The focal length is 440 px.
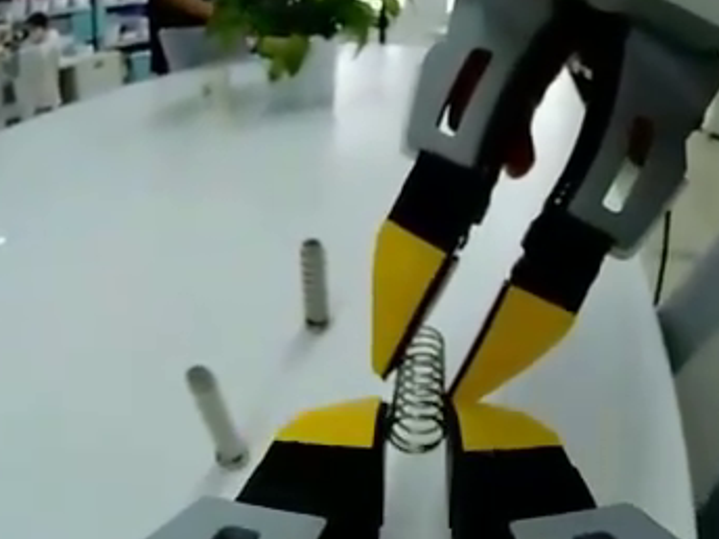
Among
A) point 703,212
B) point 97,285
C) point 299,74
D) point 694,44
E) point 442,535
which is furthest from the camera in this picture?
point 703,212

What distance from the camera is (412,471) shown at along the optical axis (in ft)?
0.608

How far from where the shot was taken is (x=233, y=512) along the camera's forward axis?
63 mm

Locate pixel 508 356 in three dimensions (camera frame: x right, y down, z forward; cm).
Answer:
(4.0, 2.5, 11.5)

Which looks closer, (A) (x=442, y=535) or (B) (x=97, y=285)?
(A) (x=442, y=535)

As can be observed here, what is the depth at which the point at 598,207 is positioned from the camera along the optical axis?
10.2cm

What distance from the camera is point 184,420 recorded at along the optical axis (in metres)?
0.208

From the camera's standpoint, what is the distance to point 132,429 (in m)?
0.199

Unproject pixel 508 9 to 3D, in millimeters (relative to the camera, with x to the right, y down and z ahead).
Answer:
(40, -72, 102)

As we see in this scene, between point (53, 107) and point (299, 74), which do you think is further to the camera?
point (53, 107)

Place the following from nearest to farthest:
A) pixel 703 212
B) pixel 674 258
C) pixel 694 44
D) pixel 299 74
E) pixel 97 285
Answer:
1. pixel 694 44
2. pixel 97 285
3. pixel 299 74
4. pixel 674 258
5. pixel 703 212

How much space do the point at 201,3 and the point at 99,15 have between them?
9.853 ft

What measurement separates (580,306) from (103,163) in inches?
24.06

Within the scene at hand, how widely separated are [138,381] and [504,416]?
0.687ft

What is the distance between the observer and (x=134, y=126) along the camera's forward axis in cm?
69.0

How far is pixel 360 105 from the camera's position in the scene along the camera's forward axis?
76.0 centimetres

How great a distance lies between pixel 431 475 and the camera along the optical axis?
18.3 cm

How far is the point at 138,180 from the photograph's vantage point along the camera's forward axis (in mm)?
477

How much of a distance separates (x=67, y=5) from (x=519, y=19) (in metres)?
4.426

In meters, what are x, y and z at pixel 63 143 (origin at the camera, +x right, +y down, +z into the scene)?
(-0.535, -0.192, 0.638)

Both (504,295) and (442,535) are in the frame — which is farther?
(442,535)

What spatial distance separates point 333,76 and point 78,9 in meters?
3.708

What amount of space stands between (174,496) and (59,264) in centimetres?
25.2
